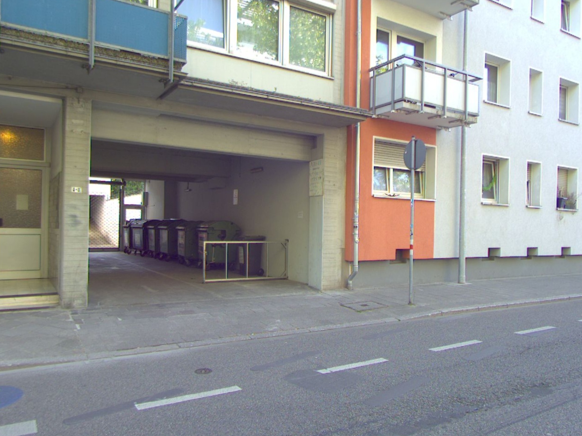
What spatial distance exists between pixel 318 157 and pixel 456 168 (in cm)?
436

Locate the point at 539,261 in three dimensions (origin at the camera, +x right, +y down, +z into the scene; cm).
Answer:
(793, 134, 1483)

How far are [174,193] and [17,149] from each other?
10074 millimetres

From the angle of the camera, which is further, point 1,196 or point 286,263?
point 286,263

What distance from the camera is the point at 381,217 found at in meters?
10.8

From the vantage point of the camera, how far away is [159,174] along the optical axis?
1581cm

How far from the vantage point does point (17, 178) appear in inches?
355

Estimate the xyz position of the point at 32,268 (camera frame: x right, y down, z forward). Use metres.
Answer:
(-5.39, 1.01, 9.20)

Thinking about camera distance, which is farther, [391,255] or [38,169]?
[391,255]

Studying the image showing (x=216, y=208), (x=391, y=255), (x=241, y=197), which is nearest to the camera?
(x=391, y=255)

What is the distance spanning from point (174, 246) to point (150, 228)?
1.65m

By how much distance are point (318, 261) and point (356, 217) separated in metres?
1.33

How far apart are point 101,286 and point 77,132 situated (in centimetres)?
317

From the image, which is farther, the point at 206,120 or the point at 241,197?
the point at 241,197

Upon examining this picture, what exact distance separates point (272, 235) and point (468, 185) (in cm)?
551

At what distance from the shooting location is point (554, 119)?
586 inches

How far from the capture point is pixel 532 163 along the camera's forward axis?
571 inches

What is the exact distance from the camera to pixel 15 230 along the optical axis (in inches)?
355

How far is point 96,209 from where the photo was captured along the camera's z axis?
31989 mm

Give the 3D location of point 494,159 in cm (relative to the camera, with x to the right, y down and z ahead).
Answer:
(602, -167, 1377)

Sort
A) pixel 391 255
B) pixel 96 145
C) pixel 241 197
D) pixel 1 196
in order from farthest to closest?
1. pixel 241 197
2. pixel 96 145
3. pixel 391 255
4. pixel 1 196

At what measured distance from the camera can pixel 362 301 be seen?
8.79 meters

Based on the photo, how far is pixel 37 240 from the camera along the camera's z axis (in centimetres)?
921
